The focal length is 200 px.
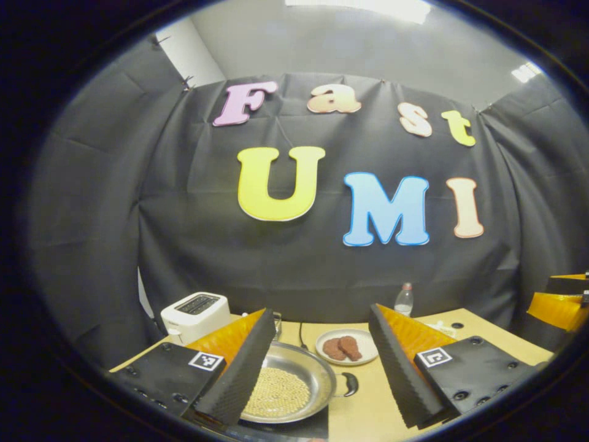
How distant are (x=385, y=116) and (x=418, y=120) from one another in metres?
0.200

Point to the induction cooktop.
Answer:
(316,423)

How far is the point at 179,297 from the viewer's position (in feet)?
2.370

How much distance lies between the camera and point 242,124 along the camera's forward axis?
31.25 inches

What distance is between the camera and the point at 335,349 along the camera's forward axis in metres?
0.468

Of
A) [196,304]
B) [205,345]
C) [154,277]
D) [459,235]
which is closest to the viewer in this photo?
[205,345]

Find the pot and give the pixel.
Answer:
(285, 387)

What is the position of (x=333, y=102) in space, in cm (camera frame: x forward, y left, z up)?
(79.4, -17.3, 66.7)

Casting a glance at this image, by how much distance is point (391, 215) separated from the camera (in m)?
0.700

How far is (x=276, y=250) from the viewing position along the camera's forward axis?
0.719m

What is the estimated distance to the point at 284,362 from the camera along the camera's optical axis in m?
0.347

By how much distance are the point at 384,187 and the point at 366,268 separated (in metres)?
0.376

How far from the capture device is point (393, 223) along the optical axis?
2.284 feet

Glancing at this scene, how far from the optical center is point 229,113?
0.822 meters

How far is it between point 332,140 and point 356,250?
1.733 ft

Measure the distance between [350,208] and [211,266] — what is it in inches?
23.96

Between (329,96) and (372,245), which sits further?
(329,96)

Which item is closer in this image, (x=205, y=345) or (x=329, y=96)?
(x=205, y=345)

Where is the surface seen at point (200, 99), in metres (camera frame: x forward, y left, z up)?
(0.840, 0.574, 0.798)
